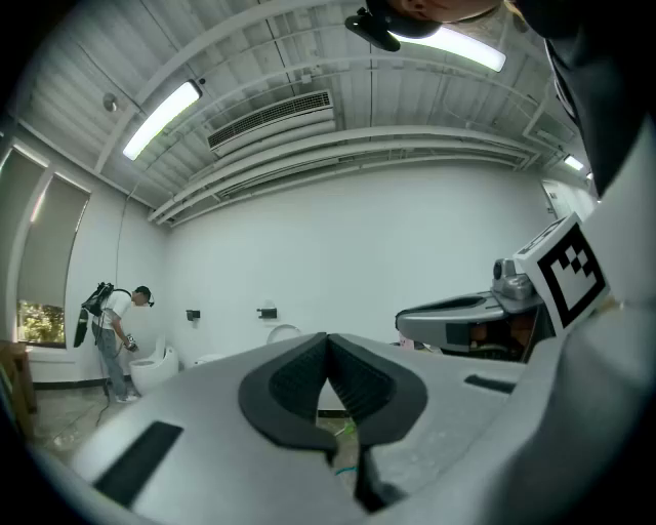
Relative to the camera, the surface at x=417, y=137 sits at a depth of 1.30 meters.
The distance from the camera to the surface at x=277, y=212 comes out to 1.73 meters.
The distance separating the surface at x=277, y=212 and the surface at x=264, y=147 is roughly 0.73 meters.
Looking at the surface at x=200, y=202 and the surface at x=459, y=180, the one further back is the surface at x=200, y=202.
